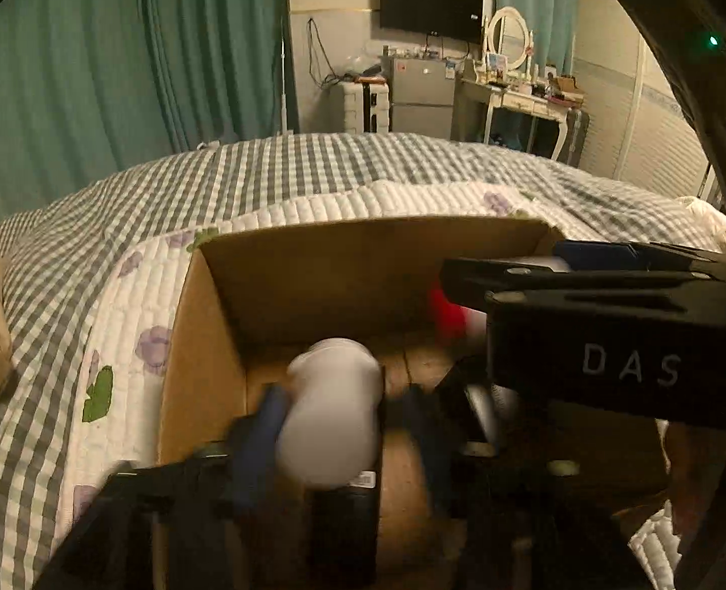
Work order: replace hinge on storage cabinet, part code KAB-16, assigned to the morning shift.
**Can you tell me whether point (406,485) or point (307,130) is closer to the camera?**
point (406,485)

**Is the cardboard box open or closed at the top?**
The cardboard box is open at the top.

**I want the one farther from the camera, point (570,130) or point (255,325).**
point (570,130)

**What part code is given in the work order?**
KAB-16

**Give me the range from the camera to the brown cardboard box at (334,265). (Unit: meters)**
0.173

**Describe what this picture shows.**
A gripper holds a blurry white object over a cardboard box on a bed with checked bedding, with another black gripper arm marked DAS on the right and a bedroom with curtains, a small fridge and a dressing table behind.

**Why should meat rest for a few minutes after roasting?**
Resting helps the meat keep its juices when it is cut.

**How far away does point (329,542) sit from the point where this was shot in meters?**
0.135

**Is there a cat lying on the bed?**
No, there is no cat on the bed.

